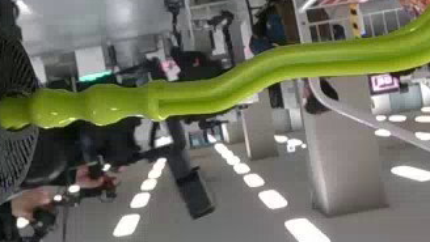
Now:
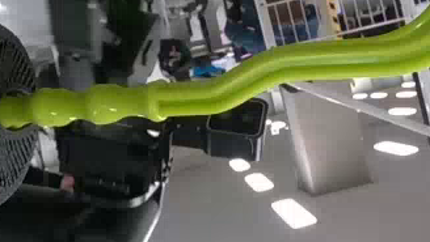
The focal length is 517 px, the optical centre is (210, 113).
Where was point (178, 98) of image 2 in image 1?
moved
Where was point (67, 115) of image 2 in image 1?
moved
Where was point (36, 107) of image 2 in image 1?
moved
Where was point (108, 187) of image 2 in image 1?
moved
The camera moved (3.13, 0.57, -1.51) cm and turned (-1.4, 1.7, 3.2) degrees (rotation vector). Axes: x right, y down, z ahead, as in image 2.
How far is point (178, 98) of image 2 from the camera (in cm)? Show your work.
Same point in image 1: it moved, so can't triangulate
Depth by eye ≈ 16.2 cm
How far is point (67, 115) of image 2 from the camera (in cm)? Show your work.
Same point in image 1: it moved, so can't triangulate
Depth by eye ≈ 16.4 cm
